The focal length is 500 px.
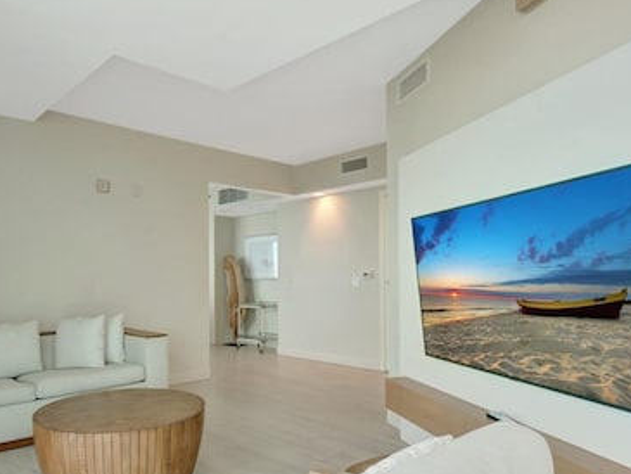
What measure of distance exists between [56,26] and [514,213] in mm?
2584

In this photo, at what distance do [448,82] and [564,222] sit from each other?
146 cm

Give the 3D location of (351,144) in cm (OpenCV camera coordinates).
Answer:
(40, -108, 604)

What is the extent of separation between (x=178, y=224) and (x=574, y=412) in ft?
14.5

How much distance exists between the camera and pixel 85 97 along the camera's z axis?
425 centimetres

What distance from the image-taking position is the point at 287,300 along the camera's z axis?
7.66 meters

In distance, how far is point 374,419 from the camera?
4.17 m

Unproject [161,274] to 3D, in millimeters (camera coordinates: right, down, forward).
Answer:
(-1735, 422, 5368)

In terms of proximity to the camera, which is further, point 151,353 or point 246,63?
point 151,353

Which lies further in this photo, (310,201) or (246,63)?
(310,201)

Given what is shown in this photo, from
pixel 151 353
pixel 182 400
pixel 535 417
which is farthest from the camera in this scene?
pixel 151 353

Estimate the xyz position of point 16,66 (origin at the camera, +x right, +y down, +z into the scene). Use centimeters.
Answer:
(-200, -113, 320)

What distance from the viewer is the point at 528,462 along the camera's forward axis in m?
1.01

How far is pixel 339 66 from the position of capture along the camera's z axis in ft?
12.3

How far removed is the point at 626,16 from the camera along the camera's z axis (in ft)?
6.88

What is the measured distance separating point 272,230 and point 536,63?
6493mm

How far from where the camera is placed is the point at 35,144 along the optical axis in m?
4.44

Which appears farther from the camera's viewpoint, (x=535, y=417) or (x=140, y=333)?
(x=140, y=333)

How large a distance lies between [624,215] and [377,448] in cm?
231

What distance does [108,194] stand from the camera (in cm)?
495

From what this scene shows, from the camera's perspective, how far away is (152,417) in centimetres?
252

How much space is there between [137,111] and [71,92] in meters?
0.65

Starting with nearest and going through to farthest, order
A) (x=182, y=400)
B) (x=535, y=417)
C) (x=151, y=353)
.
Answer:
(x=535, y=417) → (x=182, y=400) → (x=151, y=353)
